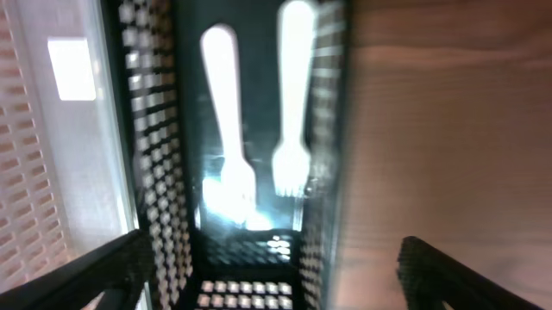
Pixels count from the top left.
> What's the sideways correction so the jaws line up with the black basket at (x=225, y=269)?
Left by 4.8 centimeters.
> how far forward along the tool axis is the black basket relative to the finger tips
Roughly 13.1 centimeters.
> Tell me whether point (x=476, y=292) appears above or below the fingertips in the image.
Below.
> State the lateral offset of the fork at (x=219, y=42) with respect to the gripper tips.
Left by 4.2 centimeters.
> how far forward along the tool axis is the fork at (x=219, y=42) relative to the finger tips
Roughly 15.4 centimeters.
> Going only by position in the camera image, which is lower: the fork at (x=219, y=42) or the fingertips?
The fingertips.
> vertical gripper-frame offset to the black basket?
Down by 14.8 centimeters.
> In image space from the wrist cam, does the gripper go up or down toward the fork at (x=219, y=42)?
Up.
